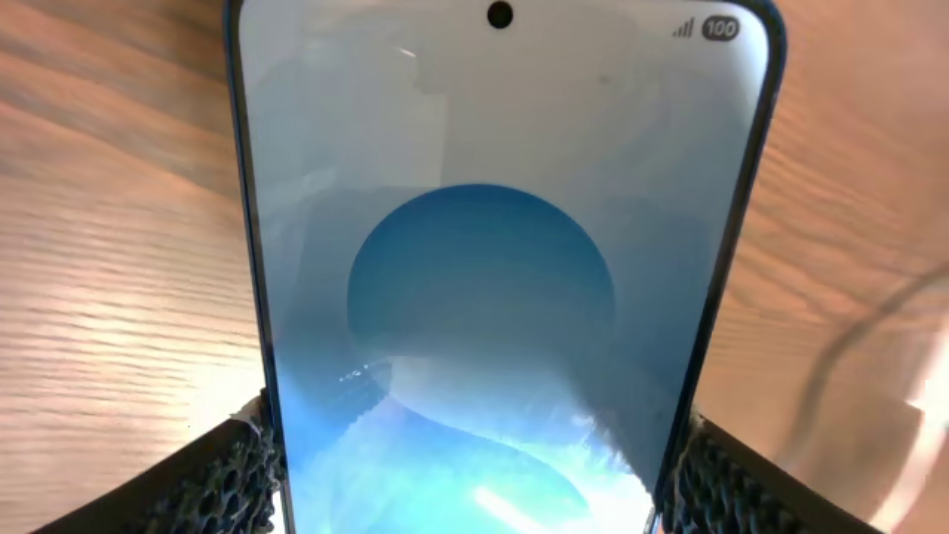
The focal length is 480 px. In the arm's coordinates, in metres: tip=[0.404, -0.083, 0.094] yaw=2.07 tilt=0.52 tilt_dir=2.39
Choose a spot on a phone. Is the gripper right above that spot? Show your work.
Phone: at (498, 147)
Going straight down, the gripper lands at: (473, 437)
Gap right in the picture ≈ 0.000 m
Gap up in the picture ≈ 0.056 m
Picture right, in the arm's axes = (cos(yaw), sin(yaw)) = (cos(2.07), sin(2.07)) = (-0.479, 0.878)
Picture up, in the arm's axes = (-sin(yaw), cos(yaw)) = (-0.878, -0.479)
Move = gap right × picture right + gap up × picture up = 0.000 × (-0.479, 0.878) + 0.056 × (-0.878, -0.479) = (-0.049, -0.027) m
Goal = tip + move = (0.404, -0.083) + (-0.049, -0.027) = (0.355, -0.110) m
Distance to move = √((-0.049)² + (-0.027)²) = 0.056 m
Lined up (within 0.02 m)? 0.056 ≥ 0.02, so no
